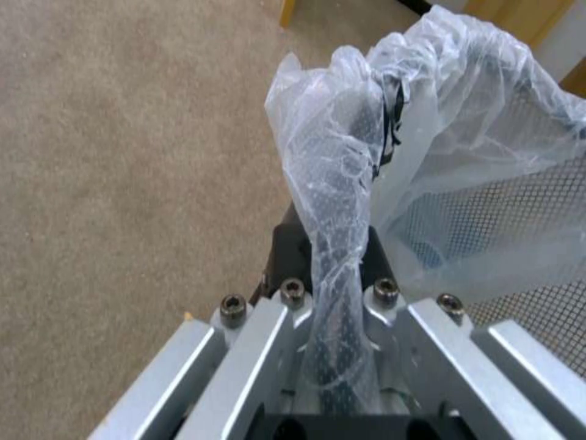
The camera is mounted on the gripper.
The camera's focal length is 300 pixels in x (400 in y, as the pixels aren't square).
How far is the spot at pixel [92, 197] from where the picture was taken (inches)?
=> 15.6
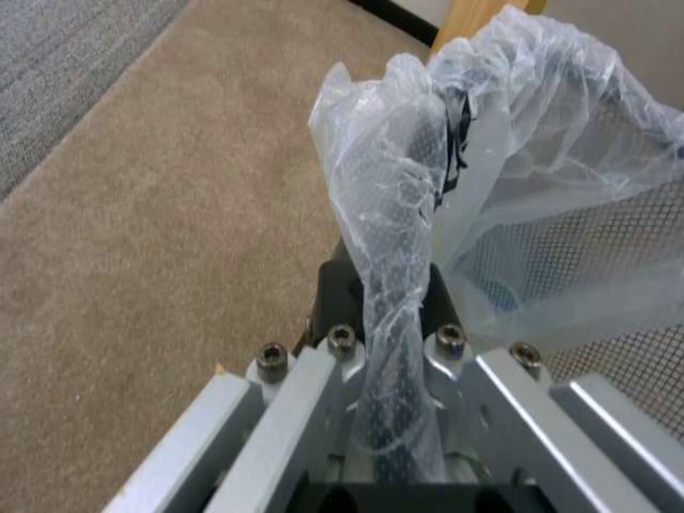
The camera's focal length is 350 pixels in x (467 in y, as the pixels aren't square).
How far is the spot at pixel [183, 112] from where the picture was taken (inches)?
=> 22.1
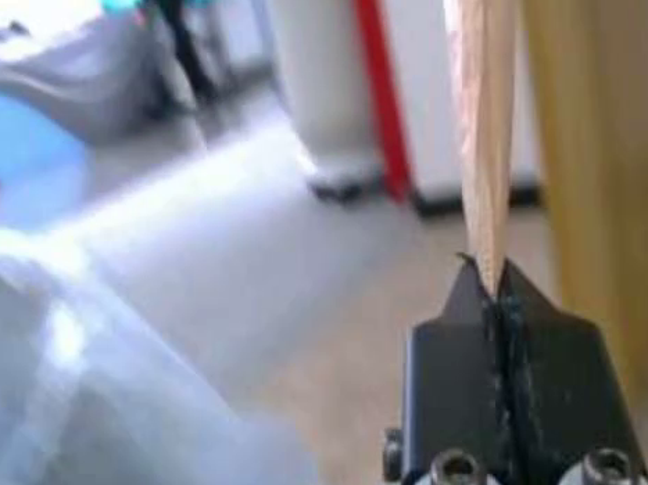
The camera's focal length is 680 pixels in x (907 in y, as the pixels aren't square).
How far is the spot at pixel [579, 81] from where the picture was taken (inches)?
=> 23.2
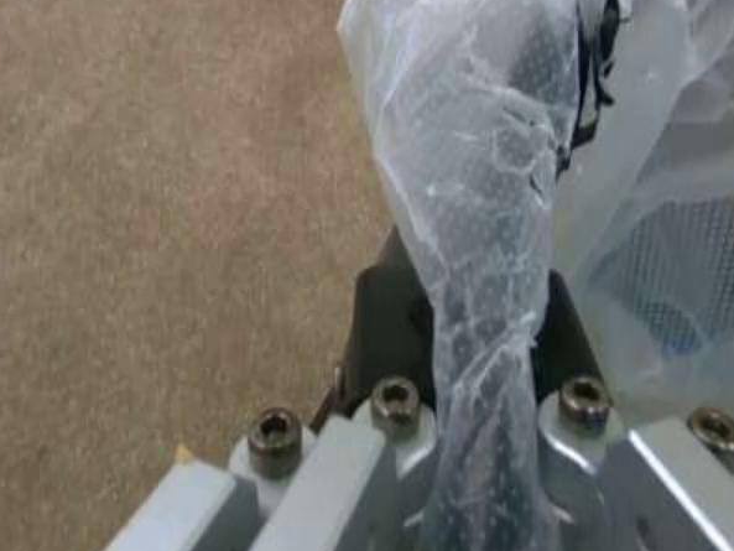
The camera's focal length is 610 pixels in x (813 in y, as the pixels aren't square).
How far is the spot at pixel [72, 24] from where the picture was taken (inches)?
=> 20.9
